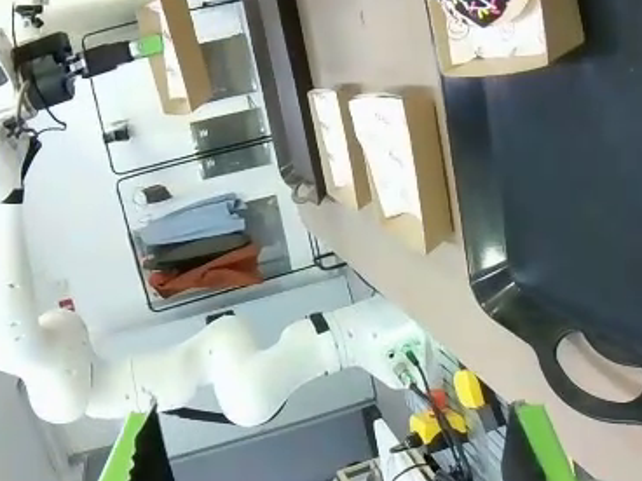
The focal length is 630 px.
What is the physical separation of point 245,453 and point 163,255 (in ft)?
7.19

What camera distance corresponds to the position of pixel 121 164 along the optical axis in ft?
13.86

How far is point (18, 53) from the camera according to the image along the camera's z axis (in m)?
0.64

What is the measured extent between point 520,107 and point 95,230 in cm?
423.0

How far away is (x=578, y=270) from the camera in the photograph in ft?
1.23

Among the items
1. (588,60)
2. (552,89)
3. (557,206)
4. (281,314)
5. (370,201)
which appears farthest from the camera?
(281,314)

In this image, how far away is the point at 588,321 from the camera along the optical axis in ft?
1.23

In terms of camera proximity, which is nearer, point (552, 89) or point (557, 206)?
point (552, 89)

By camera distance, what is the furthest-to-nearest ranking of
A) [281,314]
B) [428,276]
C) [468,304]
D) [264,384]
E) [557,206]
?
[281,314] → [264,384] → [428,276] → [468,304] → [557,206]

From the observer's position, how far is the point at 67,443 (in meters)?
4.50

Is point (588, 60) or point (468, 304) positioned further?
point (468, 304)

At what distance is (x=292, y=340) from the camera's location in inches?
44.40

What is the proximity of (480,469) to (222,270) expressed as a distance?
3.52 m

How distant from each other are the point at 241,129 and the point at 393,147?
12.510 feet

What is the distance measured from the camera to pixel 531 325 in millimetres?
422

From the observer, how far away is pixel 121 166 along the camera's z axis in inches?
166.34

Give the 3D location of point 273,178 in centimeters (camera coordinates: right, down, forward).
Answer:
(-33.5, -43.2, 438.7)

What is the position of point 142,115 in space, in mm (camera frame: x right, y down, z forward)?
(-1234, -861, 4195)

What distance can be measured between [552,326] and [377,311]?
75.5 cm

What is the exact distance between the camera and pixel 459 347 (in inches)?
23.97

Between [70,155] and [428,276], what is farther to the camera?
[70,155]

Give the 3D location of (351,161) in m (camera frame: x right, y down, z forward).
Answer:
(0.034, -0.090, 0.711)

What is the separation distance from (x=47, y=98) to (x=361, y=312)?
689 mm
